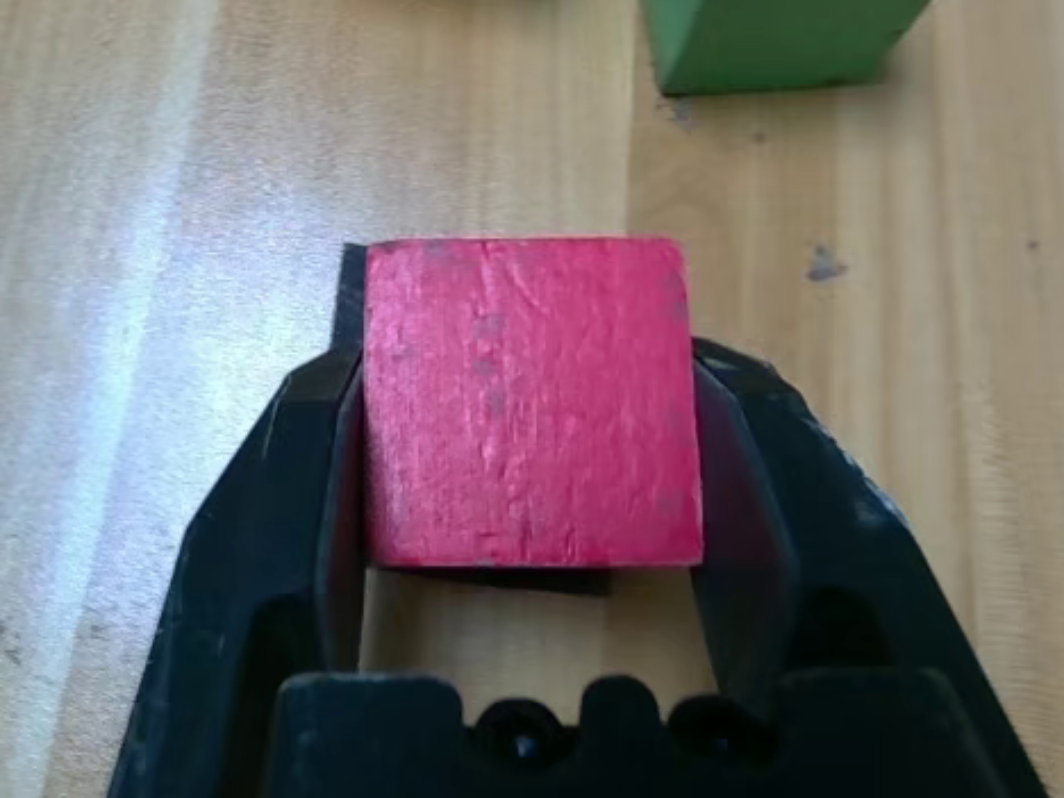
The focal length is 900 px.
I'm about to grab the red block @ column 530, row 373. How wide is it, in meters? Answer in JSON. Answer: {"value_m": 0.041}
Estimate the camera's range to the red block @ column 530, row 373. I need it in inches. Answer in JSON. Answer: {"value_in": 4.4}
